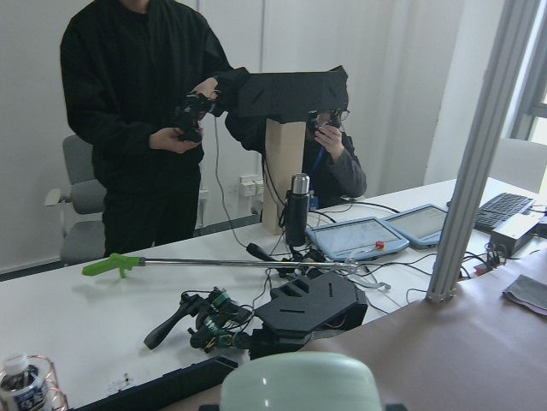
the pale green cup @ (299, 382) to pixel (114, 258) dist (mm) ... 1025
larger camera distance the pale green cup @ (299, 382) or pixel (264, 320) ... pixel (264, 320)
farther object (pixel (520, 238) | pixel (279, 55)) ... pixel (279, 55)
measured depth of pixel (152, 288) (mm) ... 1109
